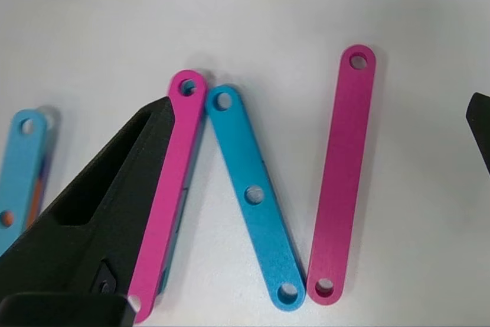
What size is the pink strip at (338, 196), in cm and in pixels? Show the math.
Physical size ≈ 12.8 cm
Edge pixels: (322, 304), (361, 45)
Size in pixels = √((361 − 322)² + (304 − 45)²) = 262 px
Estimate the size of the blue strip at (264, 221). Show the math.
Physical size ≈ 11.7 cm
Edge pixels: (218, 86), (294, 309)
Size in pixels = √((294 − 218)² + (309 − 86)²) = 236 px
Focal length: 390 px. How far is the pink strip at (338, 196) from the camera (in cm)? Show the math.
Distance from the camera = focal length × physical size ÷ size in pixels = 390 × 12.8 ÷ 262 = 19.1 cm
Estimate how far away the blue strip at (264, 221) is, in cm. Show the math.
Distance from the camera = focal length × physical size ÷ size in pixels = 390 × 11.7 ÷ 236 = 19.3 cm
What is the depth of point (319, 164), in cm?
19.8
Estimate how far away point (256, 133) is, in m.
0.204
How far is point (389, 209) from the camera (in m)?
0.192
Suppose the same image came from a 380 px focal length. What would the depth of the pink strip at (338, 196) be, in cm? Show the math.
Distance from the camera = focal length × physical size ÷ size in pixels = 380 × 12.8 ÷ 262 = 18.6 cm
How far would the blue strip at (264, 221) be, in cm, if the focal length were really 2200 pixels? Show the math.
Distance from the camera = focal length × physical size ÷ size in pixels = 2200 × 11.7 ÷ 236 = 109.1 cm
